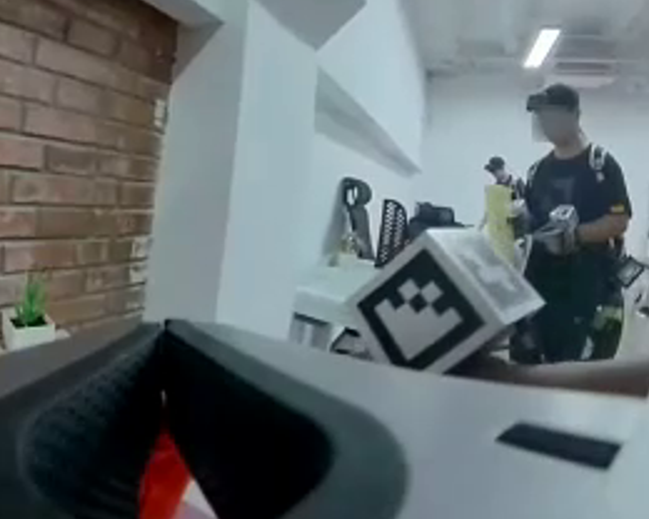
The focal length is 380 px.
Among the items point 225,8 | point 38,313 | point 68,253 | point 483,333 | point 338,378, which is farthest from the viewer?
point 225,8

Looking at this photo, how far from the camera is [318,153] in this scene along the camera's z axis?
5.836 feet

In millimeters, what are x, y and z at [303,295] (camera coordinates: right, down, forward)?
(-64, 114, 1254)

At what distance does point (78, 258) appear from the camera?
0.608 metres

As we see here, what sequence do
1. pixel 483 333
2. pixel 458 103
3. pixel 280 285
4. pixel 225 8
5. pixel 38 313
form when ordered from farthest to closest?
1. pixel 458 103
2. pixel 280 285
3. pixel 225 8
4. pixel 38 313
5. pixel 483 333

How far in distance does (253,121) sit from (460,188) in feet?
17.288

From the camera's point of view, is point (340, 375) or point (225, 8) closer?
point (340, 375)

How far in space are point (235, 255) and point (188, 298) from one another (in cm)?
13.6

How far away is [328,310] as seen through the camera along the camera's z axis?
4.051ft

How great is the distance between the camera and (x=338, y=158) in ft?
6.892

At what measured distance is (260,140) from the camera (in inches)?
31.30

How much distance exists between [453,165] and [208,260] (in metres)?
5.418

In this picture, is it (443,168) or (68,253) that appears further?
(443,168)

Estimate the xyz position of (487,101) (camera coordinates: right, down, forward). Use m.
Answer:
(2.456, -2.064, 5.364)

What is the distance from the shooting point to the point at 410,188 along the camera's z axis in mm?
5527

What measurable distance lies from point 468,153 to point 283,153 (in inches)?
205.33

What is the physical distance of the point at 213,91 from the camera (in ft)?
2.310

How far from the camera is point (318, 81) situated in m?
1.321

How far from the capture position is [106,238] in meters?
0.662

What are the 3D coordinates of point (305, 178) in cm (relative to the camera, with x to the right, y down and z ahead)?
(-4.5, -22.0, 105.9)

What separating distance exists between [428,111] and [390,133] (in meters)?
3.420

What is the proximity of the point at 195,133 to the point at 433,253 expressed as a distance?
649 millimetres

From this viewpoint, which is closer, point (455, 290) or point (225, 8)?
point (455, 290)
